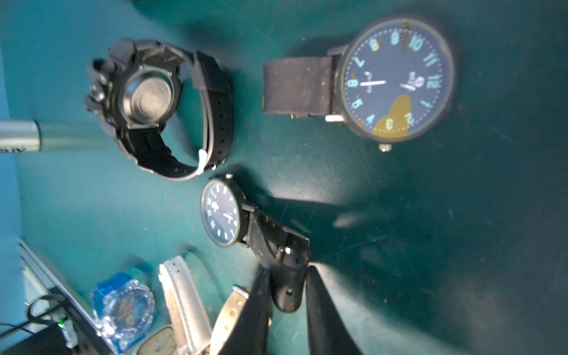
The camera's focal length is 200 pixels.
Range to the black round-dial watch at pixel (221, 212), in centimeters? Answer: 10.9 centimeters
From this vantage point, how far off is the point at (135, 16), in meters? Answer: 0.162 meters
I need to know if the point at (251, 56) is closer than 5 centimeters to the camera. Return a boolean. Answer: false
